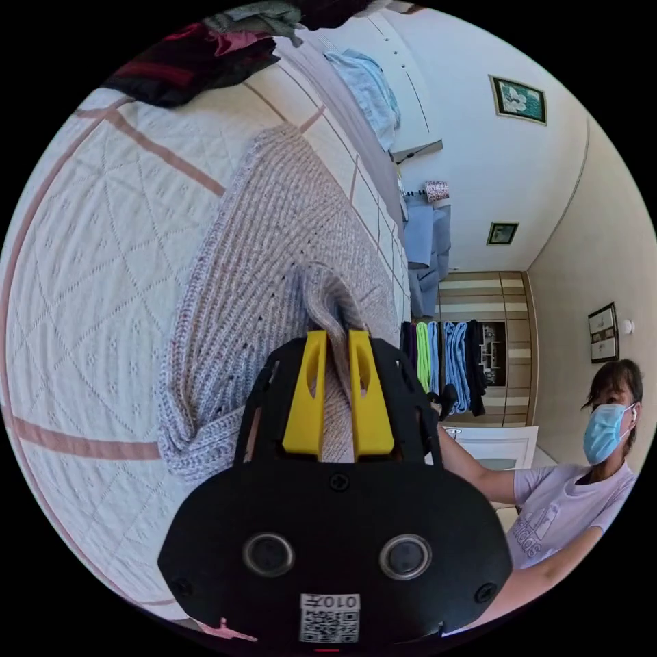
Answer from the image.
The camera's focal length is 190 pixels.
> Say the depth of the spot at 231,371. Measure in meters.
Estimated at 0.135 m.
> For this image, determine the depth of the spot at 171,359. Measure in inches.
About 3.7 in from the camera.
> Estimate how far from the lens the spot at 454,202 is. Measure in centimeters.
The depth is 180.9 cm.
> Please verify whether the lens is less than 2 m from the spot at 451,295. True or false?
False
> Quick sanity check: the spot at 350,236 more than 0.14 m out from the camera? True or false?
True
